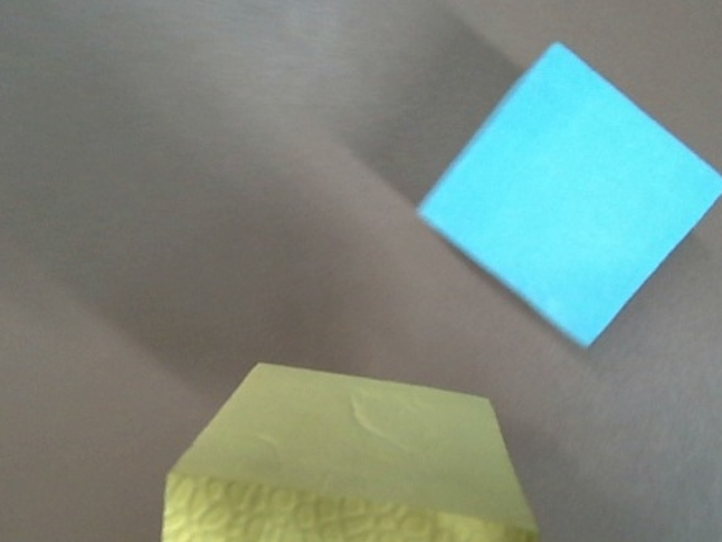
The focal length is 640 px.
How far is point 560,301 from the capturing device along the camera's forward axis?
0.17 meters

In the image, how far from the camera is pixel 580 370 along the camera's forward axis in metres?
0.24

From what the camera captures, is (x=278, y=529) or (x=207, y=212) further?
(x=207, y=212)

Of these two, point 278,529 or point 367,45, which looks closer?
point 278,529

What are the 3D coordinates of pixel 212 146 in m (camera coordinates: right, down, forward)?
(-0.054, -0.045, 0.239)

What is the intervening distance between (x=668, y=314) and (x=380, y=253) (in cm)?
11.0

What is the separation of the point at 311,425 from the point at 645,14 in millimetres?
189

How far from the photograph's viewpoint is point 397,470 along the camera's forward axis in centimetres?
11.0

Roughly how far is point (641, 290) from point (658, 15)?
0.10 meters

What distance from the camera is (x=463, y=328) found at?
0.785ft

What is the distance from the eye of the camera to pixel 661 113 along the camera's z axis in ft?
0.74

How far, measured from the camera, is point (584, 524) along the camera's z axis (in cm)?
24.5

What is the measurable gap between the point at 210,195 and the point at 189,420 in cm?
8.8

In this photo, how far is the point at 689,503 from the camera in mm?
241

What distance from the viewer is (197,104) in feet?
0.78

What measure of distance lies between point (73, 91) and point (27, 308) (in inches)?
3.30

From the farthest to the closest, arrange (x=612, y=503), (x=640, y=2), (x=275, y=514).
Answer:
1. (x=612, y=503)
2. (x=640, y=2)
3. (x=275, y=514)

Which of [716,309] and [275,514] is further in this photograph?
[716,309]

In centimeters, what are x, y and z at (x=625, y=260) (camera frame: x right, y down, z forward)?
(7.2, -0.3, 17.1)

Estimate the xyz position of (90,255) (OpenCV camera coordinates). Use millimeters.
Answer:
(-102, -6, 247)

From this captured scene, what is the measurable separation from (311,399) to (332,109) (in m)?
0.13

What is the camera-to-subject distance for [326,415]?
129 mm

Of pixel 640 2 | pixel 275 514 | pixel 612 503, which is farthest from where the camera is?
pixel 612 503
